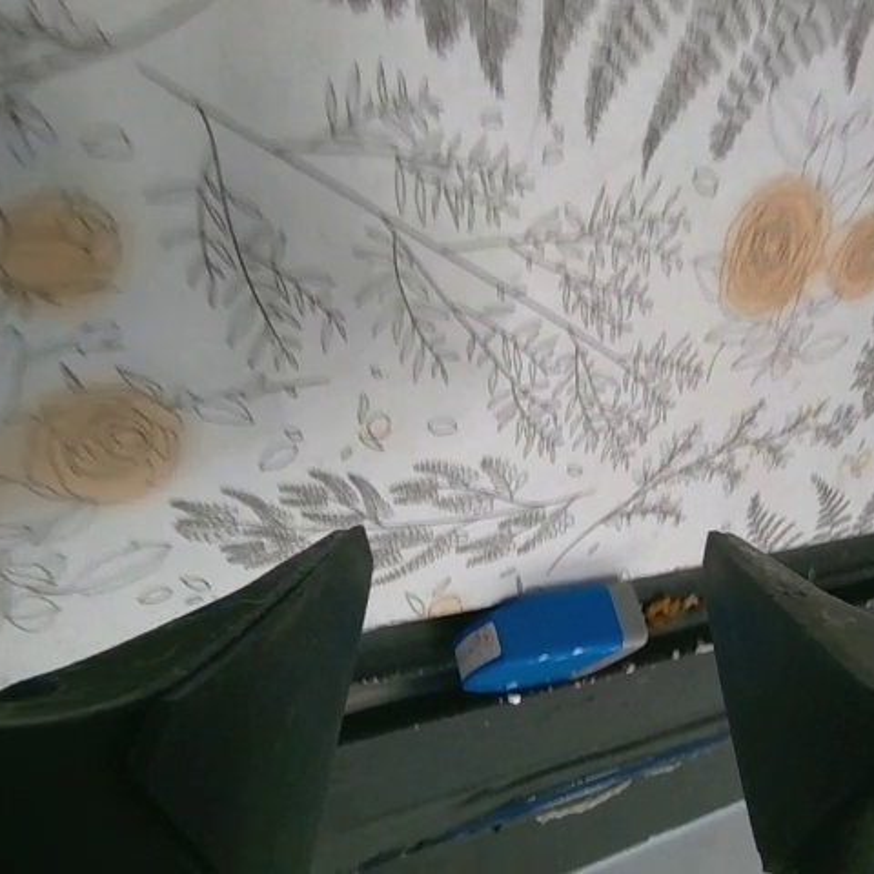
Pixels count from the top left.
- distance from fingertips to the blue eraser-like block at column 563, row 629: 0.094 m
